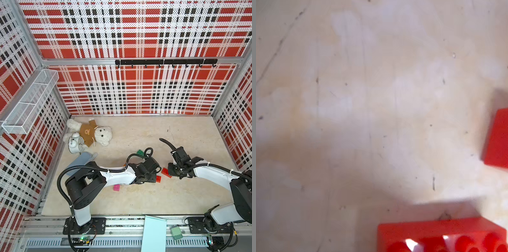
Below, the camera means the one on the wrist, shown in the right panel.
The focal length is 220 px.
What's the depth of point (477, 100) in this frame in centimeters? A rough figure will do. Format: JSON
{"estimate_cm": 12}
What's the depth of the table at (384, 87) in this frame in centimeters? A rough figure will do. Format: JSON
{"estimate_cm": 11}
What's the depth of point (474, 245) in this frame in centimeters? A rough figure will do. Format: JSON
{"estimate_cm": 9}
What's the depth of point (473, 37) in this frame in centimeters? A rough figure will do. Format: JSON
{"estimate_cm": 12}
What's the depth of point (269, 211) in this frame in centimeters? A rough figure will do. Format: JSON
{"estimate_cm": 9}
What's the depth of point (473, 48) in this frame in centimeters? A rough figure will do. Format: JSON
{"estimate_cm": 12}
